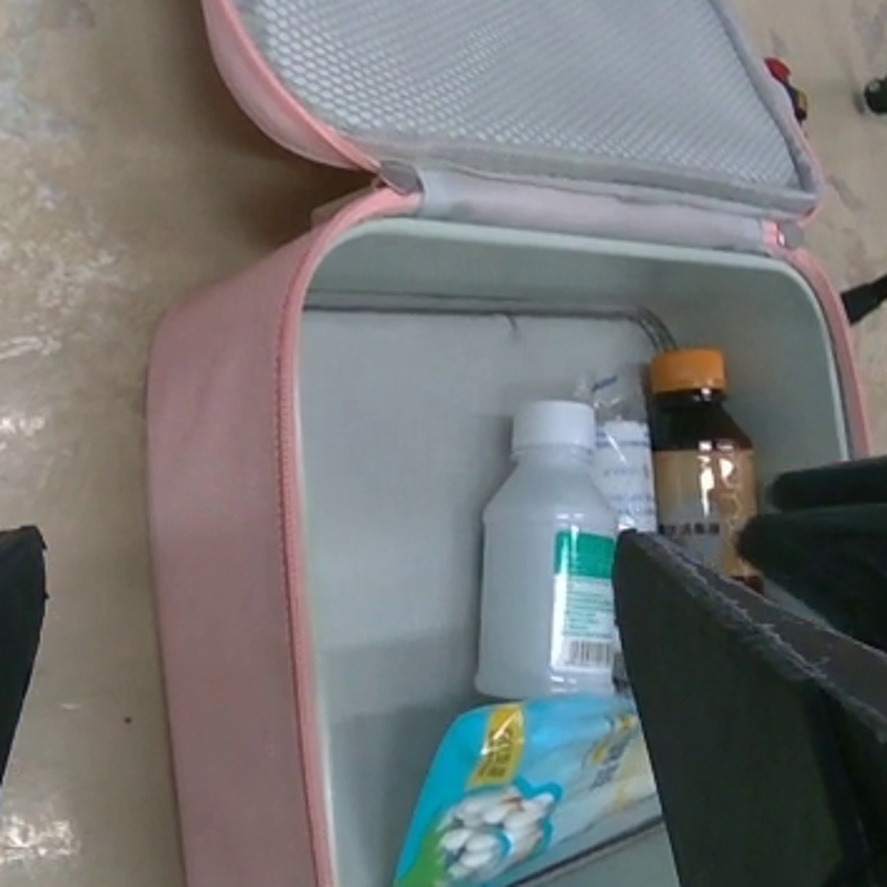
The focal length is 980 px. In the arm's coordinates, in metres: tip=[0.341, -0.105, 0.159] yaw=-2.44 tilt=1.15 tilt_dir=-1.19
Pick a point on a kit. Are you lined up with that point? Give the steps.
Kit: at (459, 8)
Where the gripper would land if lowered straight down: (35, 565)
Error right in the picture: about 0.095 m
Error up in the picture: about 0.168 m
Picture right, in the arm's axes = (cos(yaw), sin(yaw)) = (cos(-2.44), sin(-2.44)) = (-0.764, -0.645)
Picture up, in the arm's axes = (-sin(yaw), cos(yaw)) = (0.645, -0.764)
Move = error right * picture right + error up * picture up = 0.095 * (-0.764, -0.645) + 0.168 * (0.645, -0.764) = (0.036, -0.190) m
Target = tip + move = (0.341, -0.105) + (0.036, -0.190) = (0.377, -0.295) m
Distance to move = sqrt(0.036^2 + (-0.190)^2) = 0.193 m
Lined up (within 0.02 m)? 0.193 >= 0.02, so no
